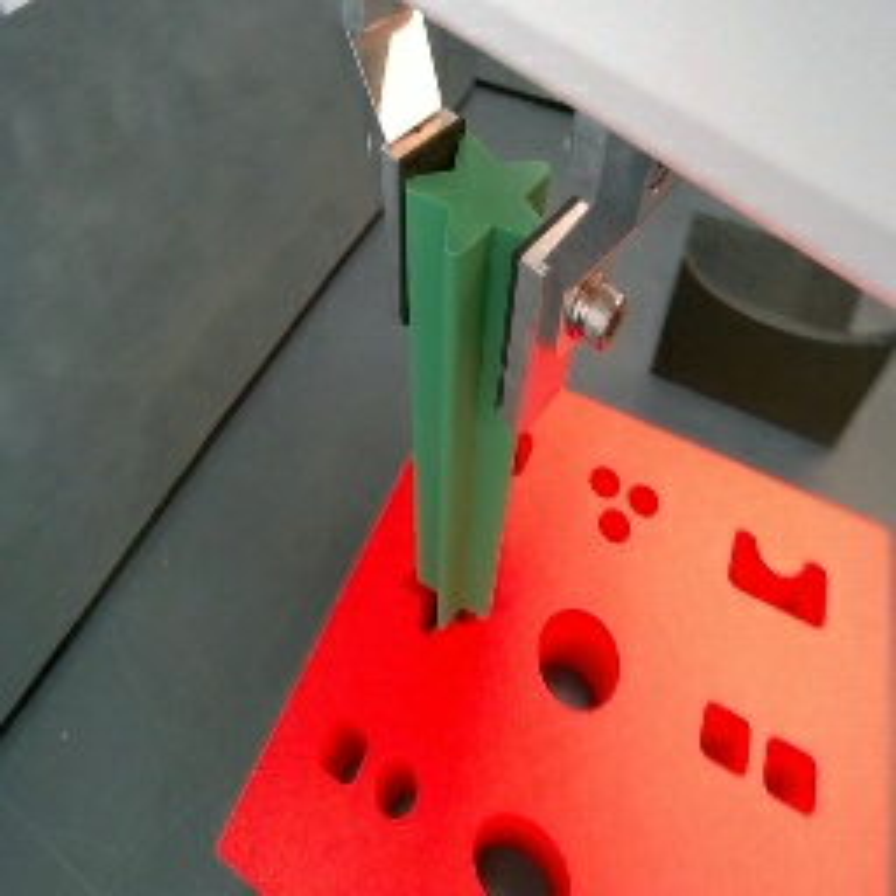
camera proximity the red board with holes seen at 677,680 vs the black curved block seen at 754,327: the red board with holes
